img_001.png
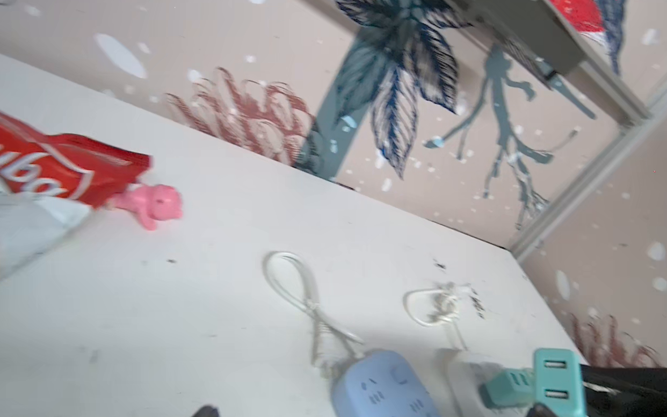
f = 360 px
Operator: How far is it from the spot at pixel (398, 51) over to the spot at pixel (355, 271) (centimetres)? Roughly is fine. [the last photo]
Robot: 35
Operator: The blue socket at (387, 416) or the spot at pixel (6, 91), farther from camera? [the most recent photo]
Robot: spot at pixel (6, 91)
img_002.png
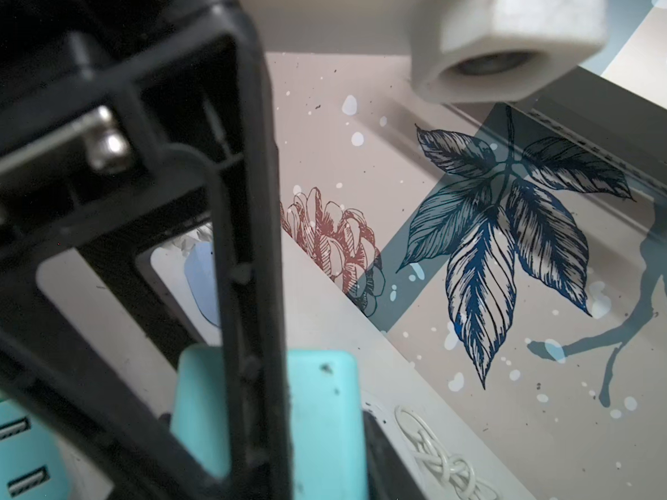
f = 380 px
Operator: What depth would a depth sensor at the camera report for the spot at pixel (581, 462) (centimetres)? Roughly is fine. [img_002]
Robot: 58
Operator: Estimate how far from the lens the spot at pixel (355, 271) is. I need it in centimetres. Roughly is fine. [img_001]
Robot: 52
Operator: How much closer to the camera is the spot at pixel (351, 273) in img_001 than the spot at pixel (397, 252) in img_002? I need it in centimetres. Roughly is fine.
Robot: 15
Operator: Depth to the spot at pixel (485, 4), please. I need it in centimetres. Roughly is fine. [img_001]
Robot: 41
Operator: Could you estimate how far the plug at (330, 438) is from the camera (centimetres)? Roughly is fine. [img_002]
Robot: 8
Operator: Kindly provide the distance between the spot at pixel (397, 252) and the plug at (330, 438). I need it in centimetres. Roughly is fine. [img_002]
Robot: 59
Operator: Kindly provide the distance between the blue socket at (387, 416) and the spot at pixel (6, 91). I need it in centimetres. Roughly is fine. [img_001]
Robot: 52
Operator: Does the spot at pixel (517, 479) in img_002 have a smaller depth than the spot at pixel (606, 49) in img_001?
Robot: yes
